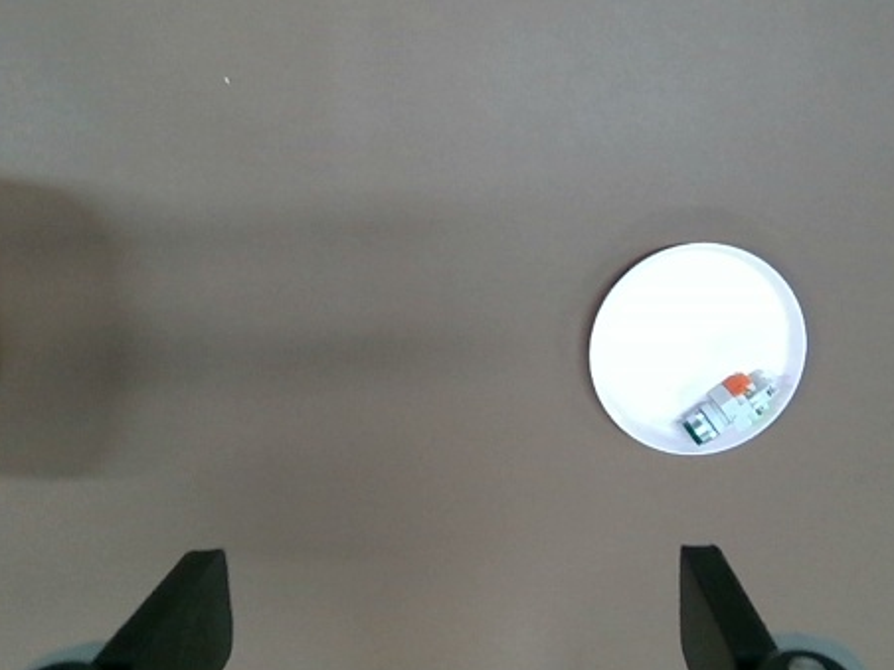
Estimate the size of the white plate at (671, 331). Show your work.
Actual size: about 18.8 cm
Edges: (588, 349), (805, 349)
Size in pixels = 805 - 588 = 217 px
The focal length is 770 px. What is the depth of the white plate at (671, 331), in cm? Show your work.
Depth = focal length * actual size / size in pixels = 770 * 18.8 / 217 = 66.7 cm
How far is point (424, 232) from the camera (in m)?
0.636
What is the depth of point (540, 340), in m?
0.657
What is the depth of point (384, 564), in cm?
68.8
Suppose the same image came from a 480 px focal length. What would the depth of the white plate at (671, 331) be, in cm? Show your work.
Depth = focal length * actual size / size in pixels = 480 * 18.8 / 217 = 41.6 cm
